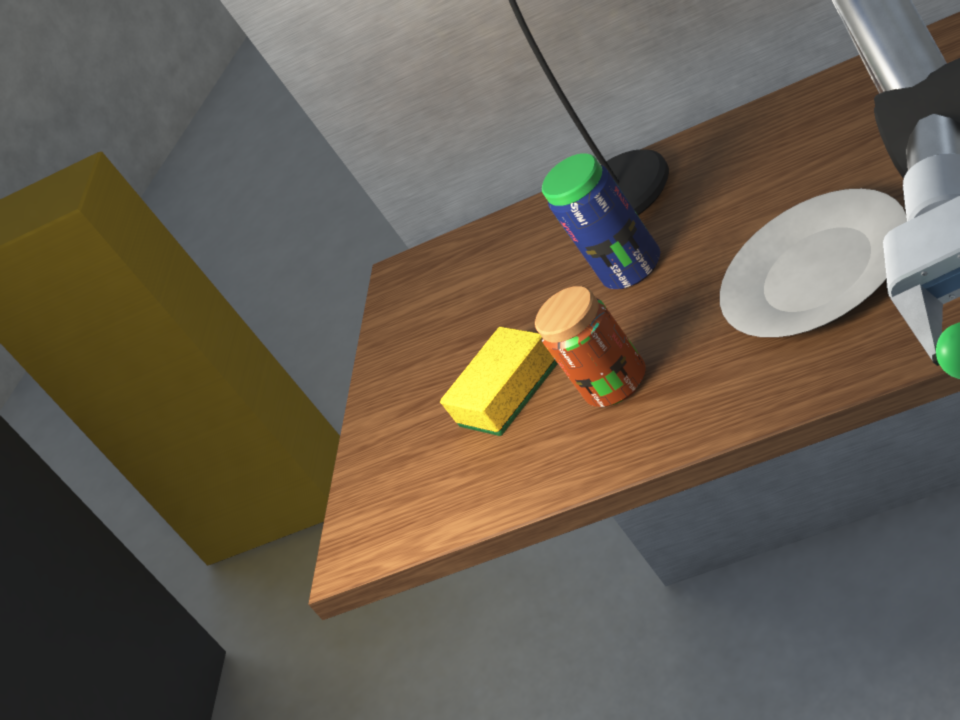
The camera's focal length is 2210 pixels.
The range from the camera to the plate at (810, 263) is 2.17 m.
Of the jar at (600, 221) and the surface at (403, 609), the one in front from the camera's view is the jar at (600, 221).
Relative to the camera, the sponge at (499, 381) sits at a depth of 2.25 m.
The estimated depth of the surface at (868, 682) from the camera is 2.81 m.
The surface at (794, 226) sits 2.22 m from the camera.
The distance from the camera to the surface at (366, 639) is 3.43 m.
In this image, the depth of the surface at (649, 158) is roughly 2.44 m.
